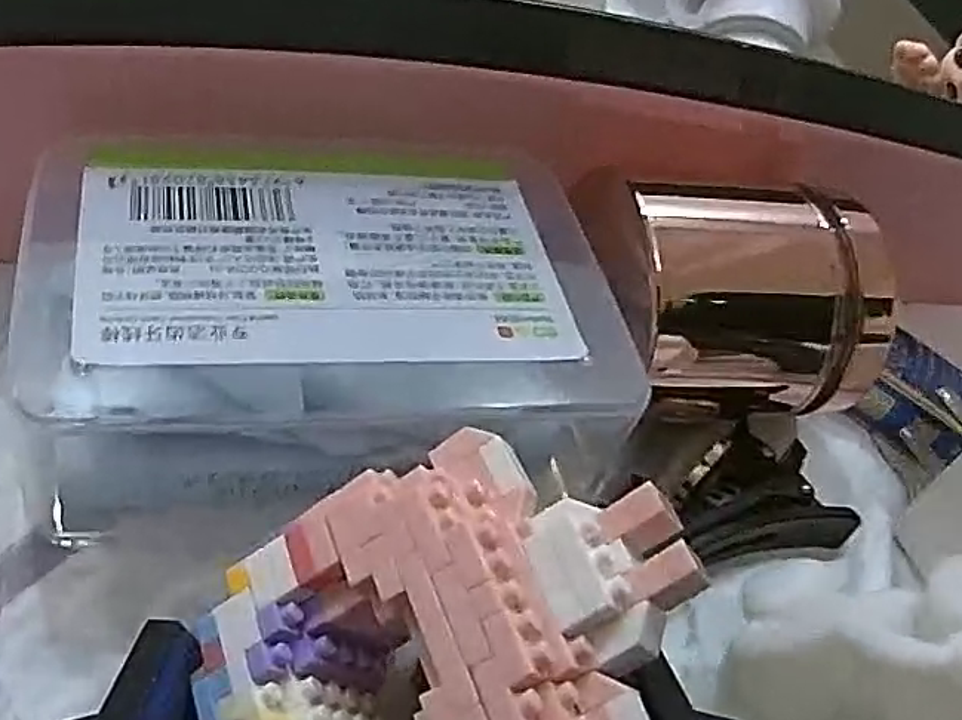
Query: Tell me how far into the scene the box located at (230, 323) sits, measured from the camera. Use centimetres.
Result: 12.0cm
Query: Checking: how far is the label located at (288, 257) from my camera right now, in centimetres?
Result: 12.9cm
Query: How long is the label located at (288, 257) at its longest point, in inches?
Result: 2.8in
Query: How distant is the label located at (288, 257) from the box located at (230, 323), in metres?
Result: 0.015m
